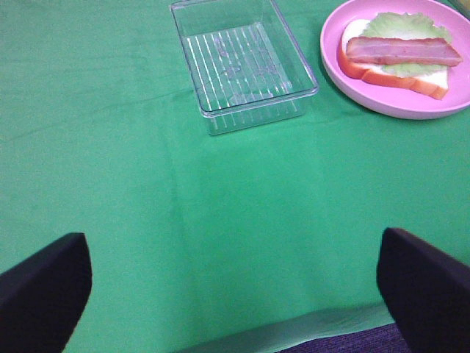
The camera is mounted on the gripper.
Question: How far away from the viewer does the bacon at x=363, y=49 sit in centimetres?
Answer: Its depth is about 43.6 cm.

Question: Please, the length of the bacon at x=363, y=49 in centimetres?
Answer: That's around 13.1 cm.

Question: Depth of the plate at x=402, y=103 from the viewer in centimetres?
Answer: Close to 43.6 cm.

